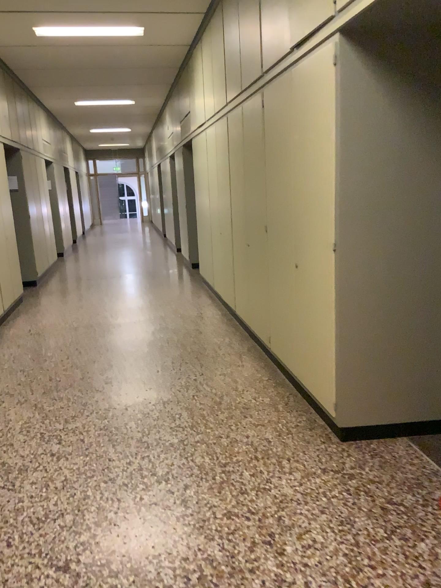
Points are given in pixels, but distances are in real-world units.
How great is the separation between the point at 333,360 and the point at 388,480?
658 millimetres

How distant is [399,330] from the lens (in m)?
2.72

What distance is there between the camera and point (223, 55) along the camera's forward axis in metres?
4.68

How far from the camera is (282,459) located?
8.95ft

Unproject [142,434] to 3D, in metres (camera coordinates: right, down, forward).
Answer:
(-0.49, 0.92, 3.09)

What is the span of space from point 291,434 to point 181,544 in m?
1.08

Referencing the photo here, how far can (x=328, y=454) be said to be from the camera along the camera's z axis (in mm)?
2738

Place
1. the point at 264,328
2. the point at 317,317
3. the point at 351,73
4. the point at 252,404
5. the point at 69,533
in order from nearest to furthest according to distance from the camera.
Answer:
1. the point at 69,533
2. the point at 351,73
3. the point at 317,317
4. the point at 252,404
5. the point at 264,328

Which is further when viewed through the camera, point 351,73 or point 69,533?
point 351,73

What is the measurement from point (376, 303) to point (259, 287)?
1.63 meters

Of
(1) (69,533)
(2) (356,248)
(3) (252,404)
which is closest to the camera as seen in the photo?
(1) (69,533)

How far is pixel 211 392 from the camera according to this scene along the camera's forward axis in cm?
364

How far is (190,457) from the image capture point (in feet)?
9.20

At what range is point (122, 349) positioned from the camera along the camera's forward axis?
184 inches

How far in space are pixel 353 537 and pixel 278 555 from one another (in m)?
0.34

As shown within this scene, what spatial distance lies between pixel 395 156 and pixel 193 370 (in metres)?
2.36

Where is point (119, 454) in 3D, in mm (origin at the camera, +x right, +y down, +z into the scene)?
(-585, 978, 2869)

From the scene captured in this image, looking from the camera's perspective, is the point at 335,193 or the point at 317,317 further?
the point at 317,317

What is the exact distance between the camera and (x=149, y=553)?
2.08 meters

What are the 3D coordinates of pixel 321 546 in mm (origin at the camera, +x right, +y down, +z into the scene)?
(429, 1089, 2062)

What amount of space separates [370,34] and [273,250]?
1673mm

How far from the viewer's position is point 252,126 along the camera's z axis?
394 centimetres
